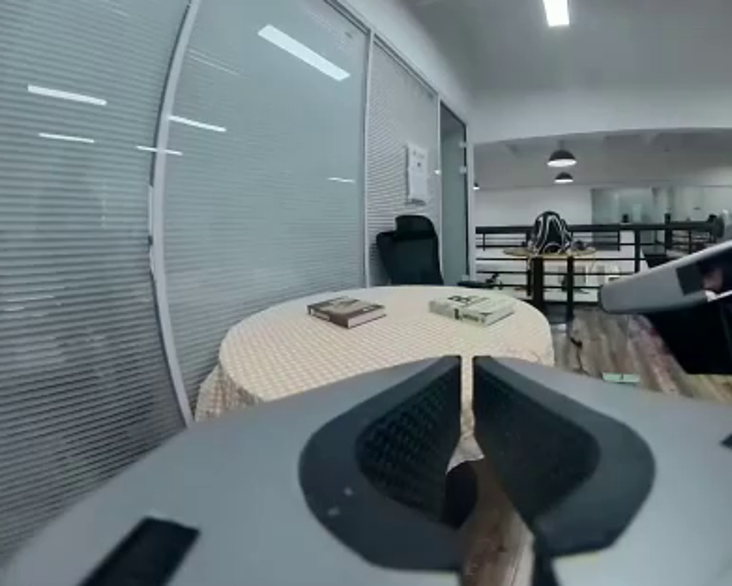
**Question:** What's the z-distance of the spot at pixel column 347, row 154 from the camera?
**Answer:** 153.0 cm

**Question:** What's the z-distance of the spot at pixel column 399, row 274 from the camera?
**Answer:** 184.4 cm

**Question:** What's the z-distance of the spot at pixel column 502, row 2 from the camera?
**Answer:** 154.9 cm

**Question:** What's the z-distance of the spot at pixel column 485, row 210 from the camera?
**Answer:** 472.8 cm

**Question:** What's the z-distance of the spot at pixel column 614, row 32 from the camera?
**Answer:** 137.3 cm

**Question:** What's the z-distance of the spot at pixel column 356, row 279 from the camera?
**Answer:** 174.7 cm

